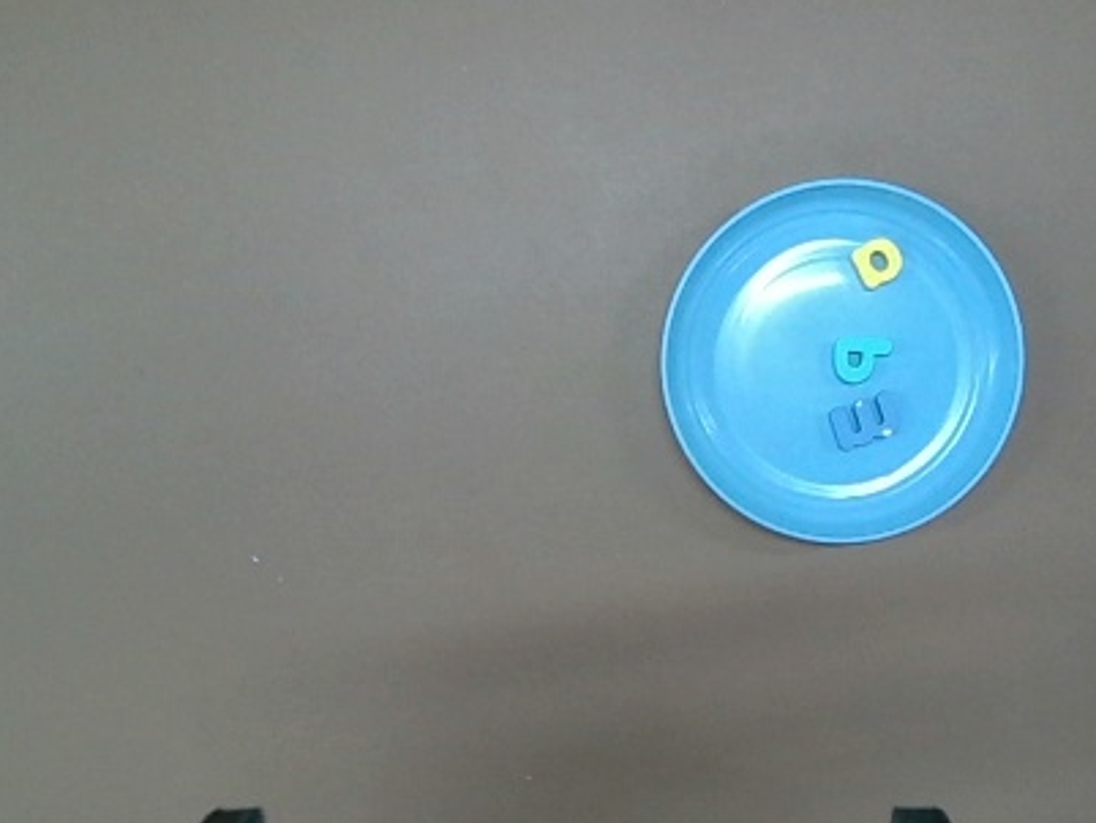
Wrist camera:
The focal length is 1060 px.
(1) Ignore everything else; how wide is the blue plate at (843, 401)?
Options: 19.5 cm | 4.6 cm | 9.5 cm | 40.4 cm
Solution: 19.5 cm
